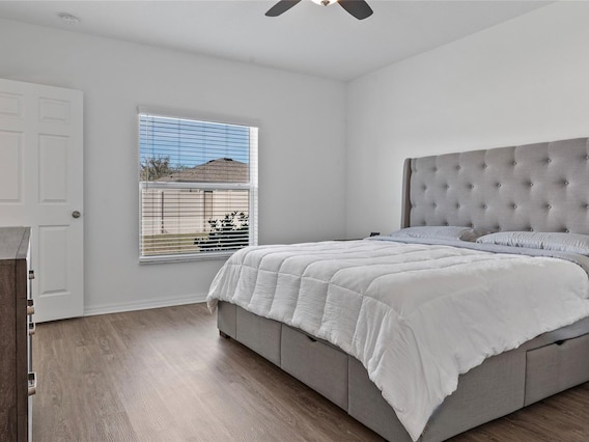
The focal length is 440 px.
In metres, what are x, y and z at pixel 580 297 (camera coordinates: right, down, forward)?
(1.48, 0.39, 2.25)

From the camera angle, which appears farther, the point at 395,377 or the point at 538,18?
the point at 538,18

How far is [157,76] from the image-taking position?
412 cm

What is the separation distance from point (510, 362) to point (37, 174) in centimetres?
358

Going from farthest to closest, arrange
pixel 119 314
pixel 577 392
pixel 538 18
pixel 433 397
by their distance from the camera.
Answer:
pixel 119 314
pixel 538 18
pixel 577 392
pixel 433 397

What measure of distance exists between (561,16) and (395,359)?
294cm

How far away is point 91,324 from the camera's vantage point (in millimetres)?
3579

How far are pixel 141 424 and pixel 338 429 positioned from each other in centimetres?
88

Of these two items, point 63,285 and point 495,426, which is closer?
point 495,426

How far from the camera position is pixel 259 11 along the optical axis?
335 cm

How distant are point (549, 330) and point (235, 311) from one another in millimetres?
1858

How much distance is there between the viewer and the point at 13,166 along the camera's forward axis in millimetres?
3447

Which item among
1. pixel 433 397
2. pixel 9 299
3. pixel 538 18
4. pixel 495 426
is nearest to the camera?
pixel 9 299

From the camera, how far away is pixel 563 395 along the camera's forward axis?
2254mm

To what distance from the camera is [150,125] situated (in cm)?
412

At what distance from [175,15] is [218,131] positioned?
128 centimetres

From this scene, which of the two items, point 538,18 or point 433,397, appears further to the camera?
point 538,18

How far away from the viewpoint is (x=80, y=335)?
327cm

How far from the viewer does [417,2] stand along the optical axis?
10.4ft

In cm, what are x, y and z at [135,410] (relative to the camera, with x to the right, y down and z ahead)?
(-76, 91, 211)

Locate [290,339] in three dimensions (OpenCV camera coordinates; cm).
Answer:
(-2, 64, 238)

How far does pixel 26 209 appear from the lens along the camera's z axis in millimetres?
3503

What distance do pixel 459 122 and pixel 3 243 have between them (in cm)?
358
